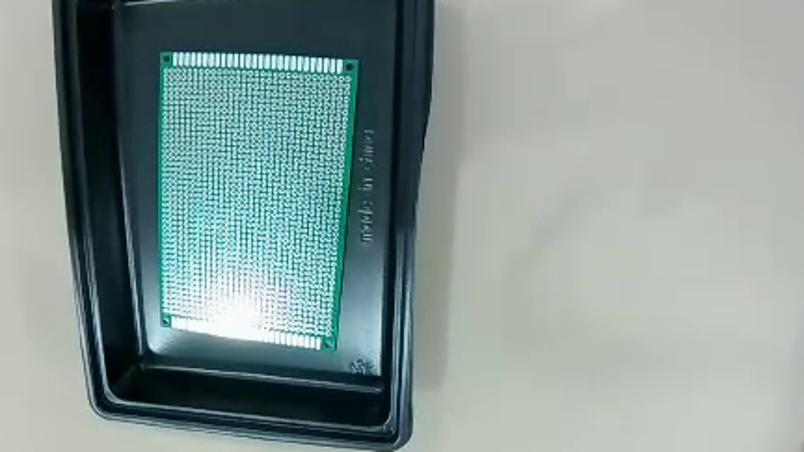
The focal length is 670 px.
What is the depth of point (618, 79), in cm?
22.1
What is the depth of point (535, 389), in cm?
27.2
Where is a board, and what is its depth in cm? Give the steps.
Location: (255, 201)
Edge pixels: (240, 338), (260, 54)
Size in the image = √((260 - 240)² + (338 - 54)²) = 285 px
Real size ≈ 11.8 cm
Distance = focal length × real size / size in the image = 670 × 11.8 / 285 = 27.7 cm
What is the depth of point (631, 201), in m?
0.237
